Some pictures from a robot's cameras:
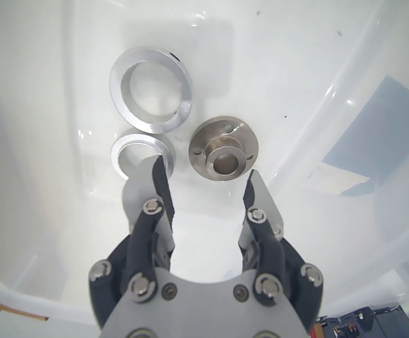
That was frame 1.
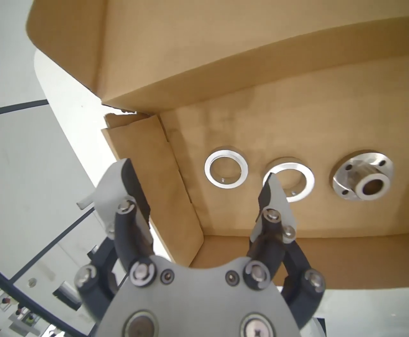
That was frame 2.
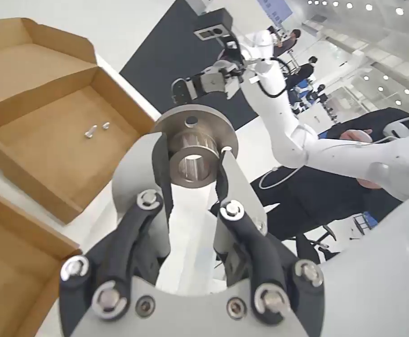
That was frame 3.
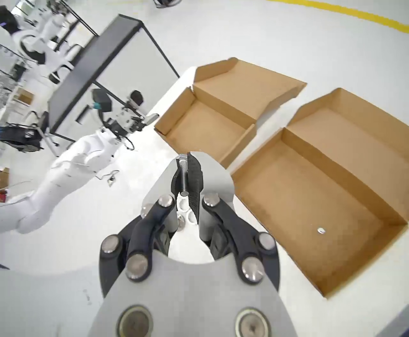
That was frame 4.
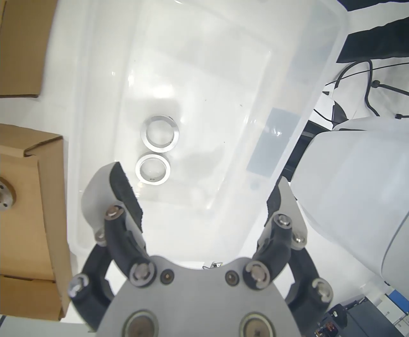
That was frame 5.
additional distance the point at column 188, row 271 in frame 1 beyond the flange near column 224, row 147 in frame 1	0.141 m.
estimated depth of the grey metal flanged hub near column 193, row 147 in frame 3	0.124 m.
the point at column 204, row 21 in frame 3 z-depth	0.362 m.
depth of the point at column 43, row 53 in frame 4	1.365 m.
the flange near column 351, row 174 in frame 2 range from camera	0.140 m.
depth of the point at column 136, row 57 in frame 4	0.761 m.
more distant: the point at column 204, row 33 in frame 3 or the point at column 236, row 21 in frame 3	The point at column 236, row 21 in frame 3.
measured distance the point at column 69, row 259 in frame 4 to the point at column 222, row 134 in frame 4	2.138 m.
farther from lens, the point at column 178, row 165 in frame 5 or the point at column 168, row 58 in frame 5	The point at column 178, row 165 in frame 5.
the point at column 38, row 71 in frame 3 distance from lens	0.402 m.
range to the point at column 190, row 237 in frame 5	0.299 m.
